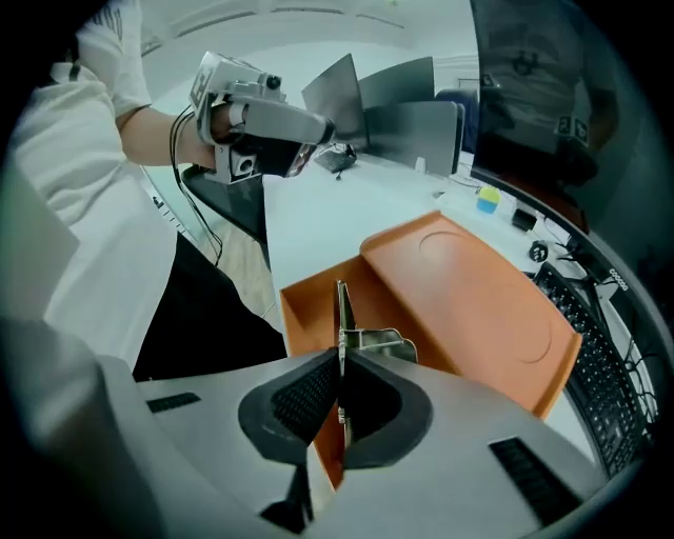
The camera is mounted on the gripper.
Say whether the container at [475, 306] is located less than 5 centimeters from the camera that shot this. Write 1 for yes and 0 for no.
0
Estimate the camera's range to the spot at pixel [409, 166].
55.8 centimeters
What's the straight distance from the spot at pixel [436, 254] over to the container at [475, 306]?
7.4 centimeters
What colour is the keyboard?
Black
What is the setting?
It looks like an office with a white desk and computer monitors.
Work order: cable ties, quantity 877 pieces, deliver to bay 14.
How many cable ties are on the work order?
The work order lists 877 pieces.
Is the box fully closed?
No, its lid is off to one side and the box is partly open.
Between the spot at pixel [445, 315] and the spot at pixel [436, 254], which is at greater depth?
The spot at pixel [436, 254]
